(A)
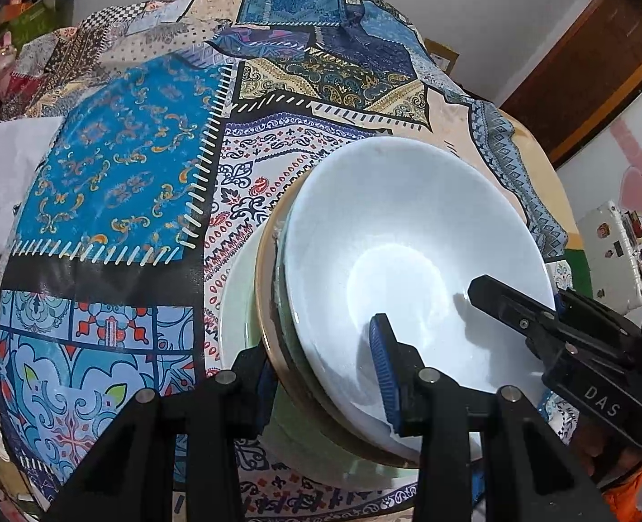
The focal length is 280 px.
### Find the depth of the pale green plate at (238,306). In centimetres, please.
Roughly 13.5cm from the viewpoint.

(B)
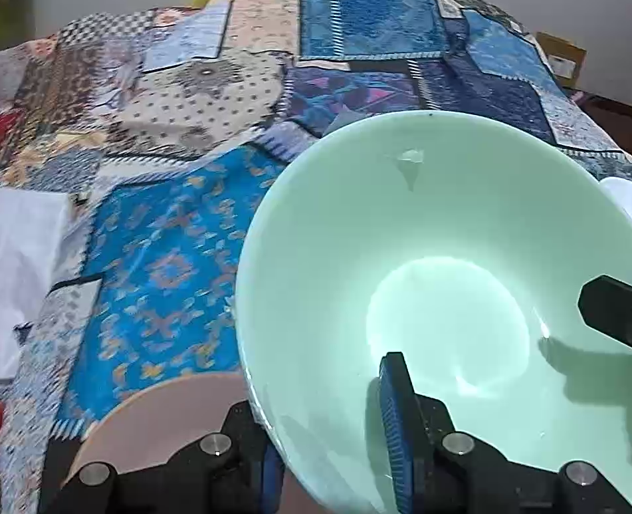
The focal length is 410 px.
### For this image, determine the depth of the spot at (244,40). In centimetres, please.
Roughly 62.5cm from the viewpoint.

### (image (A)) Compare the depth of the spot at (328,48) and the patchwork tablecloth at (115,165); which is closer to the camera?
It's the patchwork tablecloth at (115,165).

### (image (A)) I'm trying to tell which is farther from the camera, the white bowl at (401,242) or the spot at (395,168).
The white bowl at (401,242), I'd say.

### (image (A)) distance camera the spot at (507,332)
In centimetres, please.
The depth is 13.2cm.

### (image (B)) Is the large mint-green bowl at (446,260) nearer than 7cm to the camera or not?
No

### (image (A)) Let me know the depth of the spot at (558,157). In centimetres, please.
The depth is 90.4cm.

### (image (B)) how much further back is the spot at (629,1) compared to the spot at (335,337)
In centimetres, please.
109.8cm, approximately.

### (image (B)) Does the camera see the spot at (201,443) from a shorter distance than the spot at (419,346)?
Yes

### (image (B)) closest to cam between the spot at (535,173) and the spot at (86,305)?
The spot at (535,173) is nearer.

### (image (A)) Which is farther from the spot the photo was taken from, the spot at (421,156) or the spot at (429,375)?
I'd go with the spot at (421,156).

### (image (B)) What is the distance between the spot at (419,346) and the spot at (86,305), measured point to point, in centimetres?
Close to 28.5cm.

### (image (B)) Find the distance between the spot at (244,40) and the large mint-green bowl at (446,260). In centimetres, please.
roughly 62.4cm

